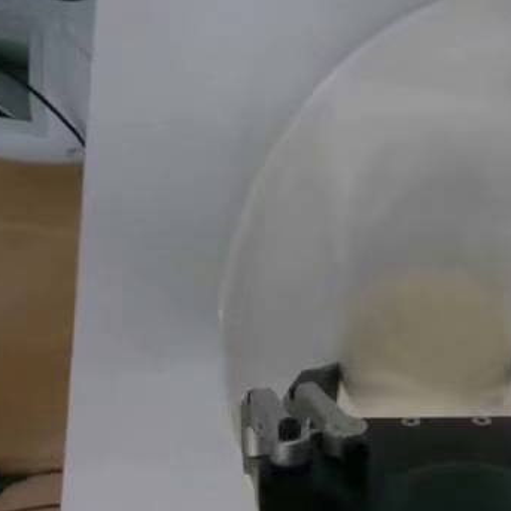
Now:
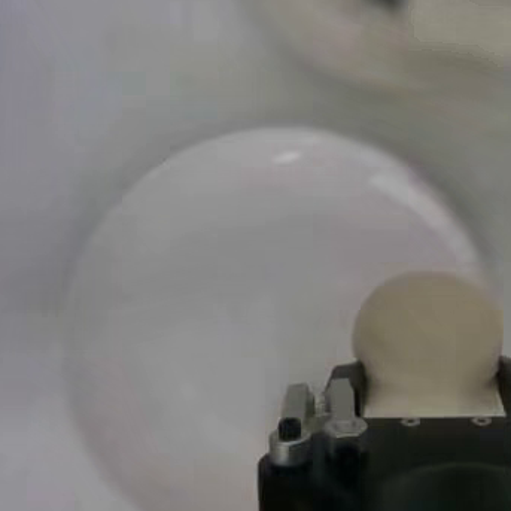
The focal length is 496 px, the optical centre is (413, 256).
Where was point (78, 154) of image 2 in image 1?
[243, 33]
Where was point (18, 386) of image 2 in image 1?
[163, 384]
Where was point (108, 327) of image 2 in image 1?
[286, 306]
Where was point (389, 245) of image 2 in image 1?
out of view
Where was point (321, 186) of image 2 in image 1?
out of view
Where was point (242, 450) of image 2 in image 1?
hidden
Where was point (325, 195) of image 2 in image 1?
out of view
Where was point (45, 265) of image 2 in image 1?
[197, 207]
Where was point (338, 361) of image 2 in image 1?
out of view
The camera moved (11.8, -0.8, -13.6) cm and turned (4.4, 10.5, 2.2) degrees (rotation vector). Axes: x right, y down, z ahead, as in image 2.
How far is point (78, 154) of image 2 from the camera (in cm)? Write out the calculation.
In image 1: (243, 33)
Lens distortion: small
Without the rotation = (243, 33) rotated by (-4.4, -10.5, -2.2) degrees = (132, 69)
Parallax in y = 69 − 154 = -85 px
Pixels from centre = 69 − 256 = -187 px
Depth = (focal length × move down − pixels from centre × move ahead) / parallax = (496 × (-0.8) − (-187) × (-13.6)) / (-85) = (-396.8 − 2543.2) / (-85) = -2940 / (-85) = 34.6 cm
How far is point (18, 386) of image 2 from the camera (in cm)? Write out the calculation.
In image 1: (163, 384)
Lens distortion: small
Without the rotation = (163, 384) rotated by (-4.4, -10.5, -2.2) degrees = (34, 457)
Parallax in y = 457 − 386 = 71 px
Pixels from centre = 457 − 256 = 201 px
Depth = (focal length × move down − pixels from centre × move ahead) / parallax = (496 × (-0.8) − 201 × (-13.6)) / 71 = (-396.8 − (-2733.6)) / 71 = 2336.8 / 71 = 32.9 cm
